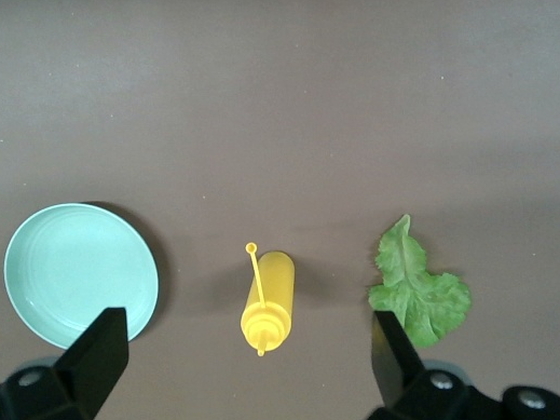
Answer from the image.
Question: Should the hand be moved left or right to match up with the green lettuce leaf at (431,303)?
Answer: right

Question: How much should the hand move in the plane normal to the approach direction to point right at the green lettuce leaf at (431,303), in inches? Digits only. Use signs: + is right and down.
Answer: 7.9, 5.8

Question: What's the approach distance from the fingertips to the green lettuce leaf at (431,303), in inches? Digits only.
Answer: 13.2

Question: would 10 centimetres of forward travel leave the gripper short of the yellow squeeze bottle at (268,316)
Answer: yes

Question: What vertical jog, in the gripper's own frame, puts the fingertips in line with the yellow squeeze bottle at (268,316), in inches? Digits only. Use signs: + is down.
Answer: 4.0

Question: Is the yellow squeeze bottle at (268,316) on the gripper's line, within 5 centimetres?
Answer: no

